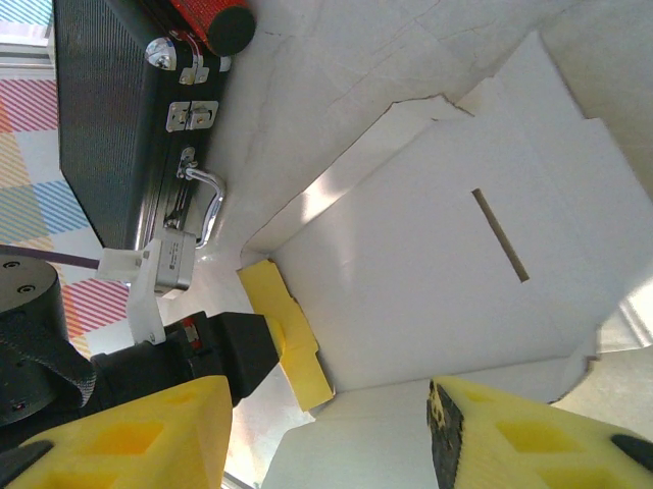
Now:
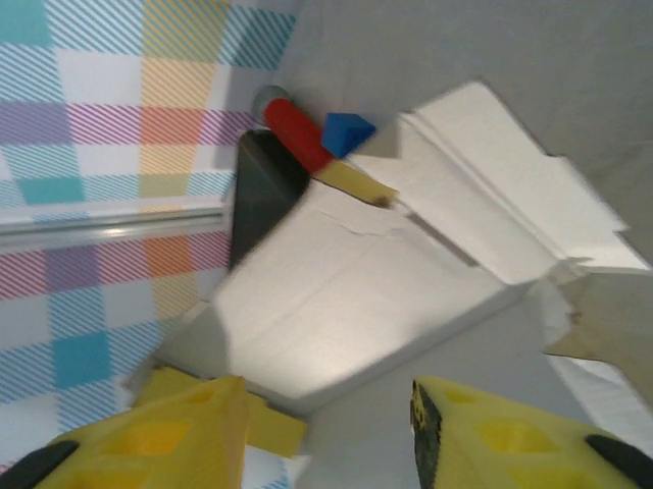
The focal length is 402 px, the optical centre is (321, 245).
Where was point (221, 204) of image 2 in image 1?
[45, 41]
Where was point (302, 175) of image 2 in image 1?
out of view
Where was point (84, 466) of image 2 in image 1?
on the gripper
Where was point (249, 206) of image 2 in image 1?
[77, 37]
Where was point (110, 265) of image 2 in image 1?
out of view
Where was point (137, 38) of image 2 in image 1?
out of view
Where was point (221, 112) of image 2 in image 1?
out of view
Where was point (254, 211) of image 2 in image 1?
[85, 45]
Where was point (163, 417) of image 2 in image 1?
on the gripper
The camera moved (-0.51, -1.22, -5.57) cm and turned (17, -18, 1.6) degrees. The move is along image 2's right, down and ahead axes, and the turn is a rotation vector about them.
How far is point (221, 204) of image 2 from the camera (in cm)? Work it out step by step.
Same point in image 1: (45, 41)
Lens distortion: small
Without the rotation = (45, 41) rotated by (-17, 18, -1.6) degrees = (214, 197)
Disparity in x = 214 - 221 = -7 px, too small to triangulate
Estimated depth ≈ 87.6 cm
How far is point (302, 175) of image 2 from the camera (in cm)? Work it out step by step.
Same point in image 1: out of view, so can't triangulate
Estimated depth ≈ 40.9 cm
